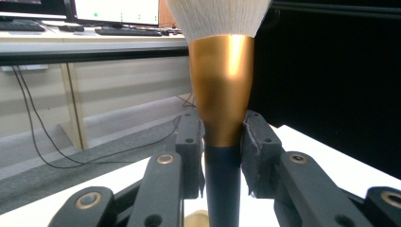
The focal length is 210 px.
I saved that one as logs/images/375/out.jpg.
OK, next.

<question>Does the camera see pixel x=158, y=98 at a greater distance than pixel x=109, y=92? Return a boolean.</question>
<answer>True</answer>
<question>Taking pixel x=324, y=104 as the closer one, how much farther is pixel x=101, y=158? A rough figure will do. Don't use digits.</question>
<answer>One foot.</answer>
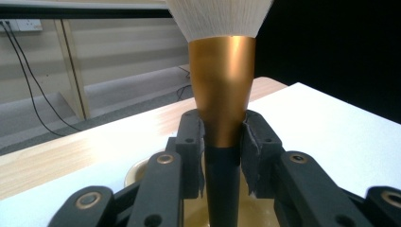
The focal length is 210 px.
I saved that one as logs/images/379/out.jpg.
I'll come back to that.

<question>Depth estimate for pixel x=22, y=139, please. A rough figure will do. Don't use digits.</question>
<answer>Four feet.</answer>
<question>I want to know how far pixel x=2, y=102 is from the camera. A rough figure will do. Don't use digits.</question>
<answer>Three feet.</answer>
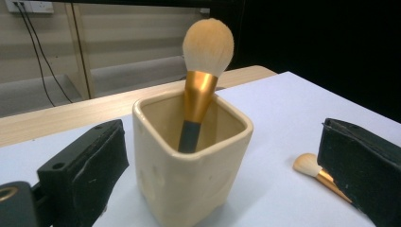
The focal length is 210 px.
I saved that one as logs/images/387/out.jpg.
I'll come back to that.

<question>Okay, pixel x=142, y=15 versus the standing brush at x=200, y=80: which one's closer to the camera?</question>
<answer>The standing brush at x=200, y=80.</answer>
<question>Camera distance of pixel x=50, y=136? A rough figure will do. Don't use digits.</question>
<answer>One foot.</answer>
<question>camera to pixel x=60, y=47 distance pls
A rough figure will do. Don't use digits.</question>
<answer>Four feet.</answer>
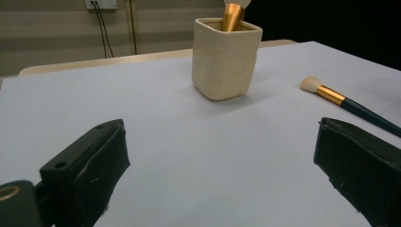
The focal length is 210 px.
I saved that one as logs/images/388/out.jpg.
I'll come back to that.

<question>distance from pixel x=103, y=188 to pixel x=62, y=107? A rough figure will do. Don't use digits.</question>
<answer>One foot.</answer>
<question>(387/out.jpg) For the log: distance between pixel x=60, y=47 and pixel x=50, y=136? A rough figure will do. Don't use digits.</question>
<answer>Four feet.</answer>
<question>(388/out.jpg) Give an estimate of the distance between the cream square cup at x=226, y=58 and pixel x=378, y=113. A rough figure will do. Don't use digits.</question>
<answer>One foot.</answer>
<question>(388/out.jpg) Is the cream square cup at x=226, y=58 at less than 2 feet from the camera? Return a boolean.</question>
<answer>True</answer>
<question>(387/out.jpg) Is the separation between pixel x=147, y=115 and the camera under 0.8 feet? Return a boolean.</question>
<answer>True</answer>
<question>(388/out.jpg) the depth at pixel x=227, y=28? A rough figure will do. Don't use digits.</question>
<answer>One foot.</answer>
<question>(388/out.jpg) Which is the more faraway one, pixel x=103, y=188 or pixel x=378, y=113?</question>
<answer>Pixel x=378, y=113.</answer>
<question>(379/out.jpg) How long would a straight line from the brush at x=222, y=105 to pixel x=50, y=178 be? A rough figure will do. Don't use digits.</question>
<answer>One foot.</answer>
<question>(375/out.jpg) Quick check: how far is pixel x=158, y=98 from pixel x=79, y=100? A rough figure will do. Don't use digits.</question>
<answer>Two feet.</answer>
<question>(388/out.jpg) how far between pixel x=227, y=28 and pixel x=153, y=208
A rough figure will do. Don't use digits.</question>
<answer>One foot.</answer>
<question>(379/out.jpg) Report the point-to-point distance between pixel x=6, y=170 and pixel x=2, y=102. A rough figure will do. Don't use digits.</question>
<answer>Three feet.</answer>
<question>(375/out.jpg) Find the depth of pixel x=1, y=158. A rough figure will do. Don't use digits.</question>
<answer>Four feet.</answer>
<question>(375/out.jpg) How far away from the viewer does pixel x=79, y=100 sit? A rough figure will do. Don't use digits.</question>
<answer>Four feet.</answer>
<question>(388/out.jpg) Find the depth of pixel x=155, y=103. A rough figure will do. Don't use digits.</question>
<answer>One foot.</answer>
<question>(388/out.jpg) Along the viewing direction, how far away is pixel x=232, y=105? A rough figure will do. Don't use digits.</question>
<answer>One foot.</answer>
